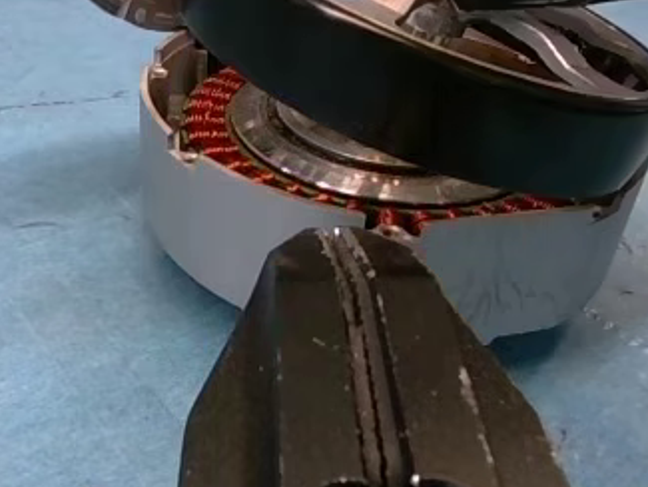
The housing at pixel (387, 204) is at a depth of 12.3 cm.
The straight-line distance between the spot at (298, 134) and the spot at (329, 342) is 6.6 cm.
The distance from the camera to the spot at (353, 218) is 11.9 cm.
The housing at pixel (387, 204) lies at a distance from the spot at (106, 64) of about 13.9 cm.
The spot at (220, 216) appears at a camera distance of 12.4 cm.
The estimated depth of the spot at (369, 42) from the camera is 9.6 cm.
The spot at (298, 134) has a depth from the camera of 13.3 cm.
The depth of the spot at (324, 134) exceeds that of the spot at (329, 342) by 6.0 cm.
